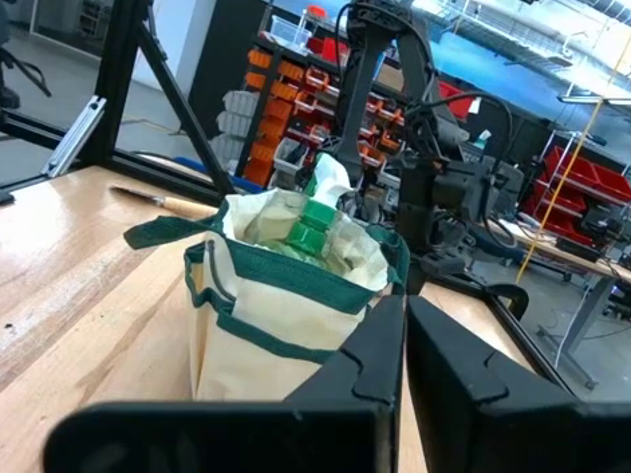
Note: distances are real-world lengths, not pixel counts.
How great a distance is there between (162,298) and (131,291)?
0.095 feet

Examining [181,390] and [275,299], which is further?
[181,390]

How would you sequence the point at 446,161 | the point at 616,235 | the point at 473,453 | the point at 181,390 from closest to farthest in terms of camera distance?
1. the point at 473,453
2. the point at 181,390
3. the point at 446,161
4. the point at 616,235

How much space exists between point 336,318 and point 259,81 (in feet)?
8.768

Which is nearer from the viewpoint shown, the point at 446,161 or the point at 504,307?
the point at 446,161

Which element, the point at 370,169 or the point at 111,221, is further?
the point at 370,169

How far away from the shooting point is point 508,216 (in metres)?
2.567

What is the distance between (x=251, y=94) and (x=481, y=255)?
2197 millimetres

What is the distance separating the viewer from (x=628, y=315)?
158.42 inches

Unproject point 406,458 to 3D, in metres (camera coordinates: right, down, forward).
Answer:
(0.076, 0.185, 0.351)

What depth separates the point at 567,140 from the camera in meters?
4.372

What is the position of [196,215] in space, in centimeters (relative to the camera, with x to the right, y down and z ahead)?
(-17.7, -3.2, 67.2)

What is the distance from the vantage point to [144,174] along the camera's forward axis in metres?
0.744

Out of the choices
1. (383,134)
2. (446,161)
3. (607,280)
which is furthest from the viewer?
(607,280)

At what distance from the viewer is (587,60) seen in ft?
13.929

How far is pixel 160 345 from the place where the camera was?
1.264ft

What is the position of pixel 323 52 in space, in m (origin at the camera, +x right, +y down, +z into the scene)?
(0.056, -1.130, 2.668)

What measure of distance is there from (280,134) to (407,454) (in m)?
2.485

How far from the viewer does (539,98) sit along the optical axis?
4526 mm

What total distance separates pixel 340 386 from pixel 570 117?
539.3cm

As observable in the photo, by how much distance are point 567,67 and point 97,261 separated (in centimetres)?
521.8

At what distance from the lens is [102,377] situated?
1.084 feet

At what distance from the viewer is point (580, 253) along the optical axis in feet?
8.206
